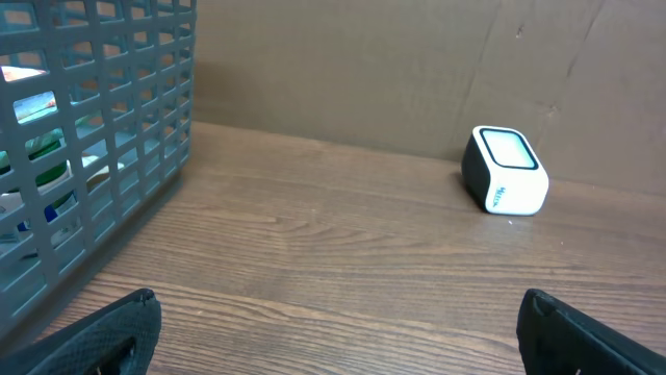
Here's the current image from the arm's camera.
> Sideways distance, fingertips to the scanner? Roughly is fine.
The TCP must translate sideways to align with the scanner, by 234 millimetres right.
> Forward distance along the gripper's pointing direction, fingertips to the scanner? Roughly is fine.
To be level with the scanner, the gripper must still advance 357 millimetres.
